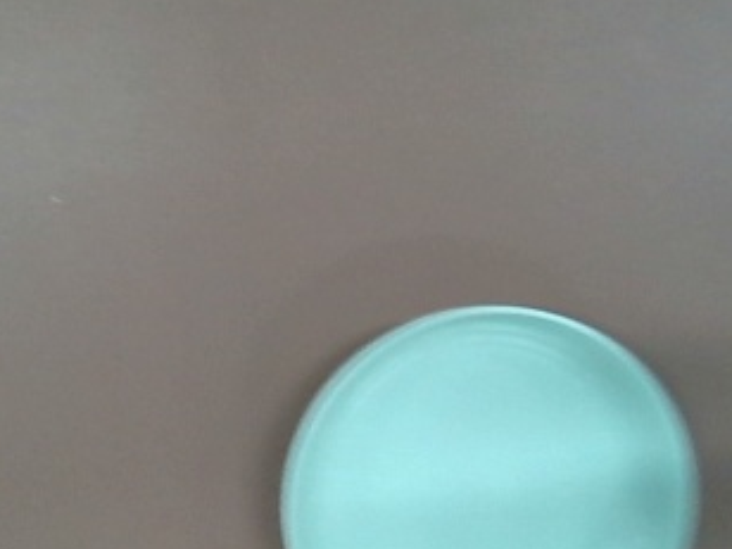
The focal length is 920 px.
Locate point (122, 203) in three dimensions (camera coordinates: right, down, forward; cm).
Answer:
(-11.8, -3.4, 44.3)

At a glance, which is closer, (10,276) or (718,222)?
(10,276)

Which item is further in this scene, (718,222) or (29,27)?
(718,222)

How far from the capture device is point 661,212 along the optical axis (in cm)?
46.7

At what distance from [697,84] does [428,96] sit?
129mm

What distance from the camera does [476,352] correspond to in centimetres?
45.6

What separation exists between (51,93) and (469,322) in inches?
8.92

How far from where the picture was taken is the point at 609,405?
0.46m

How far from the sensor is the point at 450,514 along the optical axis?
0.47 metres

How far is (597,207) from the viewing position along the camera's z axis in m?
0.46

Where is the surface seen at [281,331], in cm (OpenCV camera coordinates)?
(-4.2, 2.9, 45.4)

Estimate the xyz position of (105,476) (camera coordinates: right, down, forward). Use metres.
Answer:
(-0.132, 0.102, 0.451)

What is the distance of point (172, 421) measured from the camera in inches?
17.79

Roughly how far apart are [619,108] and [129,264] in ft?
0.81

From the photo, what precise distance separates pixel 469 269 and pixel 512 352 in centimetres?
4.6

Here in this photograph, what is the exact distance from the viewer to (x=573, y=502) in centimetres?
46.9

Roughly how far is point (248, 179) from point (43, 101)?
0.340 ft

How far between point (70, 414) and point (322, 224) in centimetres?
15.7

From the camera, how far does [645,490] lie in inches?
18.28

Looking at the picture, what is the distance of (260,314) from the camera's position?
0.45 metres
